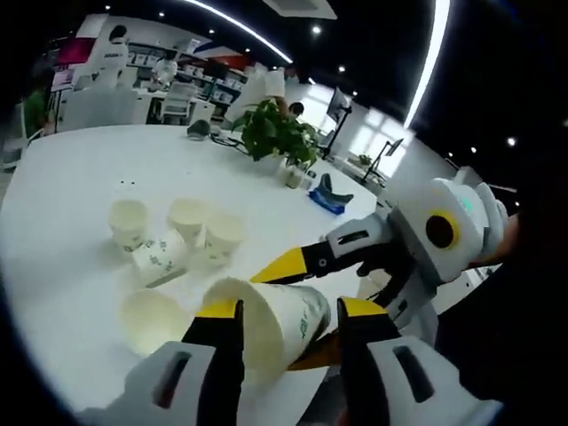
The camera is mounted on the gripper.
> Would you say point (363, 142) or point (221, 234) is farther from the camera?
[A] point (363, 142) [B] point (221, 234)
[A]
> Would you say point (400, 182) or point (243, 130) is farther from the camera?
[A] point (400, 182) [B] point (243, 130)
[A]
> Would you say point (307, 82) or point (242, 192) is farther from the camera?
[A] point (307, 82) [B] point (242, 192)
[A]
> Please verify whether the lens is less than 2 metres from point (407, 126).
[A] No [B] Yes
[A]
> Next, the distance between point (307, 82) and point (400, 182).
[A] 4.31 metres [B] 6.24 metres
[A]
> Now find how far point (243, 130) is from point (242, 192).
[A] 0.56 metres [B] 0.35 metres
[B]
